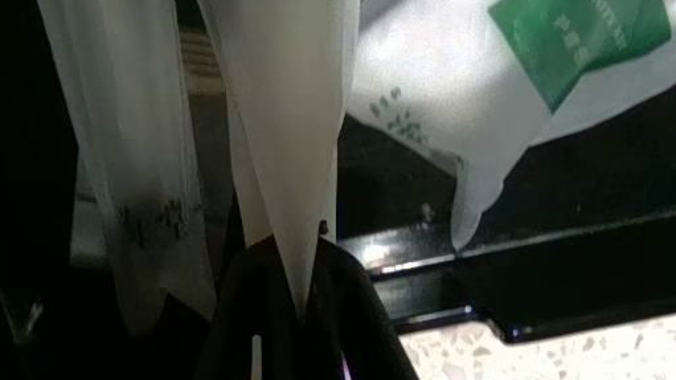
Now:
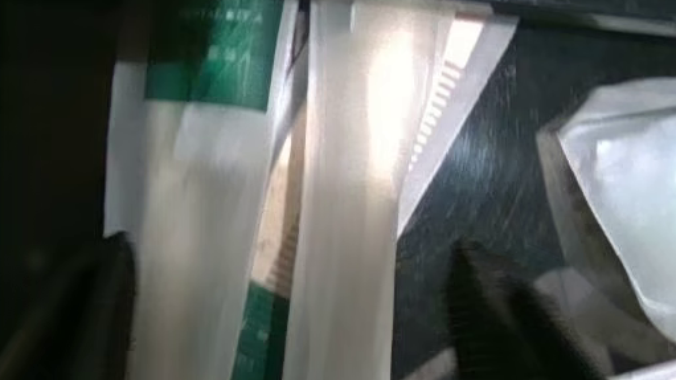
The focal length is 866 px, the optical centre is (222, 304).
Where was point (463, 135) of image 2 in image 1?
out of view
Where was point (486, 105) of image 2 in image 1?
out of view
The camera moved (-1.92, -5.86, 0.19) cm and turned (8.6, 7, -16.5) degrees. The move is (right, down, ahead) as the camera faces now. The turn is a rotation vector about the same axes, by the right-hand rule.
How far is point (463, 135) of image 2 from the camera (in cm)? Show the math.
Match in image 1: out of view, so can't triangulate
Depth: about 19.0 cm
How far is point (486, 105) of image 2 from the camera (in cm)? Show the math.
Match in image 1: out of view, so can't triangulate
Depth: about 18.8 cm
